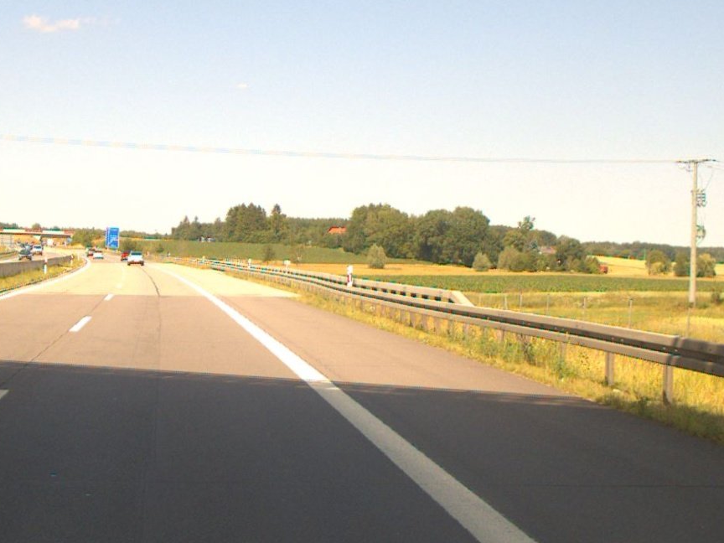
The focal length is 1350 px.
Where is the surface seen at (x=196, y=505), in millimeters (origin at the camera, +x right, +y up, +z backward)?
(-1017, -1374, -8277)

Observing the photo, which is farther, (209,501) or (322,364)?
(322,364)

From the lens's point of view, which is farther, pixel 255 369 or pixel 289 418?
pixel 255 369

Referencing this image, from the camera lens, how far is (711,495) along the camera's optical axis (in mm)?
9205

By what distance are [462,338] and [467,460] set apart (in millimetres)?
13537

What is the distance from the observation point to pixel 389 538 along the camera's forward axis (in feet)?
24.7

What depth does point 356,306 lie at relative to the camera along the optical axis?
38451mm

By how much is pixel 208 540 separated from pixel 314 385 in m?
8.77

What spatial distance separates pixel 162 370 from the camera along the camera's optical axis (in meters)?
17.8

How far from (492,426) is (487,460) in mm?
2142

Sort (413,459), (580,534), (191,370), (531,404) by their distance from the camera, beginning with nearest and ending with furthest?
(580,534)
(413,459)
(531,404)
(191,370)

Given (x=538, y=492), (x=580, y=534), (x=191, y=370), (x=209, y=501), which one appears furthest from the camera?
(x=191, y=370)

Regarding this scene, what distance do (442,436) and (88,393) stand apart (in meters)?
4.78

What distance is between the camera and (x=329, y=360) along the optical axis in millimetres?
19972

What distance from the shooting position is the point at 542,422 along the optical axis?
42.6ft

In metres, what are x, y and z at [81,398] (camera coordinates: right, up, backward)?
(-2.99, -1.30, -14.24)

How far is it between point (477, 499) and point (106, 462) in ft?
9.41

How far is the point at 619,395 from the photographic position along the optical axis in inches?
594

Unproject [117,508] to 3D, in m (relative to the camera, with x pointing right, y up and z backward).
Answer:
(-1.47, -1.37, -8.12)

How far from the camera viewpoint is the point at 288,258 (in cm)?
7579

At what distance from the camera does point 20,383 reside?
15854mm

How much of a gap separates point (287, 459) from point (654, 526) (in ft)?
10.3

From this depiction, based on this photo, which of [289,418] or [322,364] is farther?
[322,364]
